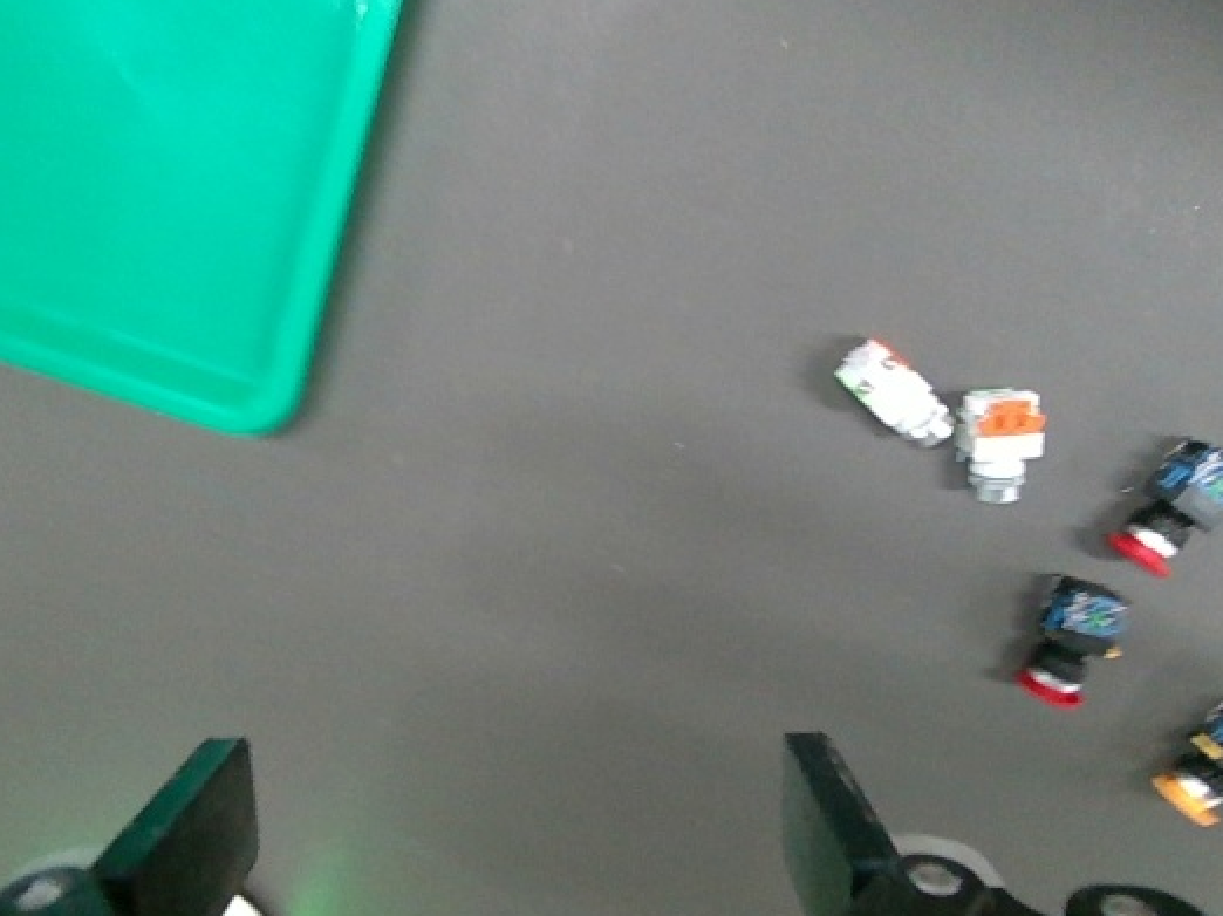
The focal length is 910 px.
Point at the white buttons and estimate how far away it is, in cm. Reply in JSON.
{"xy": [896, 390], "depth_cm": 48.1}
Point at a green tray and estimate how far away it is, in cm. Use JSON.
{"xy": [59, 347], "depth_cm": 50.1}
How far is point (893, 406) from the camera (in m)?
0.483
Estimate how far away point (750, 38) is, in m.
0.464
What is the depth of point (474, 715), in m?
0.595
